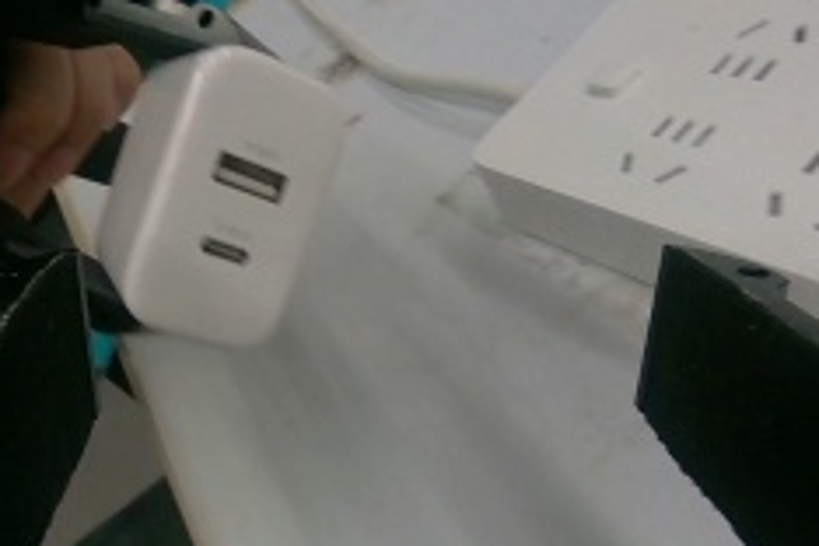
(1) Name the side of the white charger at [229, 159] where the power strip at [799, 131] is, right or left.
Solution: right
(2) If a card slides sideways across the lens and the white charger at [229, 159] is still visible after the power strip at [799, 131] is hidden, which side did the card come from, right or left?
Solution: right
